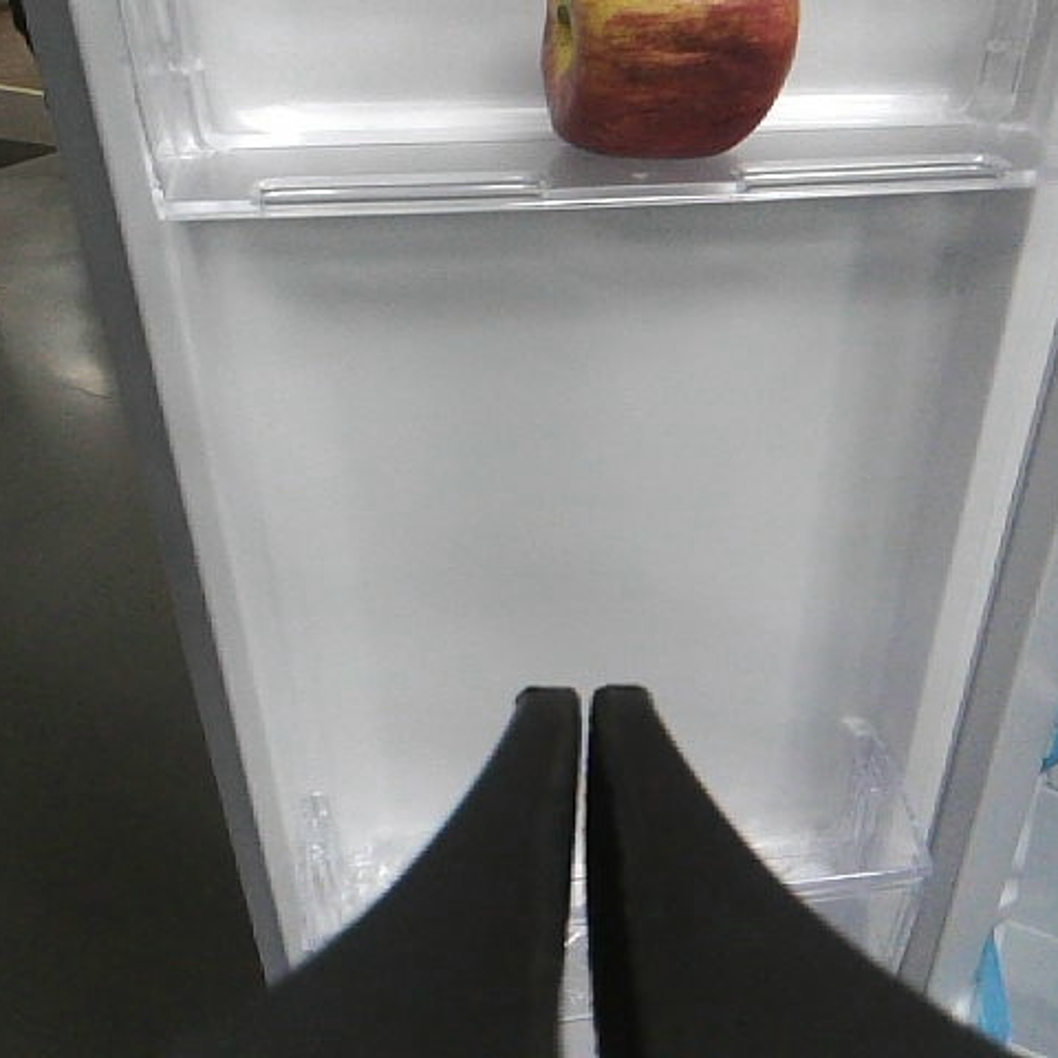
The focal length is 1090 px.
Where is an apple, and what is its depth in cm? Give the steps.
Pixel: (649, 78)
Opposite edges: (545, 79), (783, 79)
Apparent span = 783 − 545 = 238 px
Physical span ≈ 6.6 cm
Depth = focal length × physical span / apparent span = 1090 × 6.6 / 238 = 30.2 cm
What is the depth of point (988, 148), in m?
0.343
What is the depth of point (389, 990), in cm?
6.4
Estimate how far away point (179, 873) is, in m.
1.292
